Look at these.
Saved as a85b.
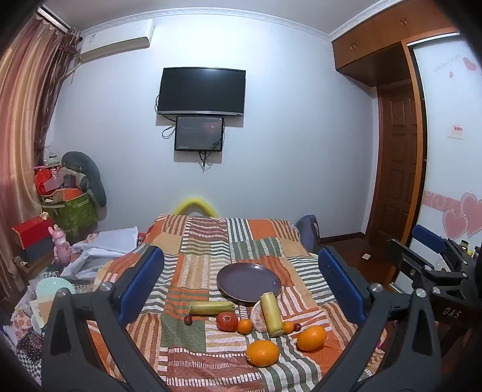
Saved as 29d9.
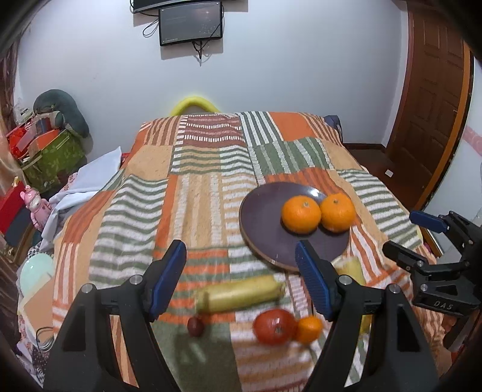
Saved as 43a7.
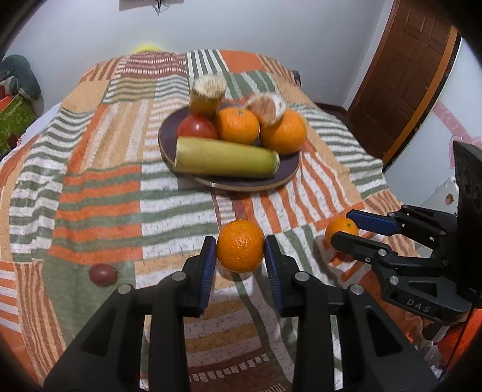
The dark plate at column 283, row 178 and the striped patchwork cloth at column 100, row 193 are 0.21 meters apart.
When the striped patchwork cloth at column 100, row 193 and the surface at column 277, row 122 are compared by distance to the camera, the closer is the striped patchwork cloth at column 100, row 193.
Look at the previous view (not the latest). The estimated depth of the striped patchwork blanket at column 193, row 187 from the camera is 0.37 meters.
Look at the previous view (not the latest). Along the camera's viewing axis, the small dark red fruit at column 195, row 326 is 0.17 meters out.
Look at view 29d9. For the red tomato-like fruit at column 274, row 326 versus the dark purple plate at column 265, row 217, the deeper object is the dark purple plate.
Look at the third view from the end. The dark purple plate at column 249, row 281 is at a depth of 0.52 meters.
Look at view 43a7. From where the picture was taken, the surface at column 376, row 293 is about 0.15 meters away.
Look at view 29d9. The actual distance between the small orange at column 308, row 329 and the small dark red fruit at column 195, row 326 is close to 0.13 meters.
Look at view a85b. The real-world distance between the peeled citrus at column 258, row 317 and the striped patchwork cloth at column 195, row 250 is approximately 0.39 meters.
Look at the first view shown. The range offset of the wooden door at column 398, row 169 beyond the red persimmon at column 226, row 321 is 1.18 meters.
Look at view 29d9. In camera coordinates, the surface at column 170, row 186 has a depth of 0.36 meters.
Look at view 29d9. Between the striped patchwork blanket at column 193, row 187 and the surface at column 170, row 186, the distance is 0.05 meters.
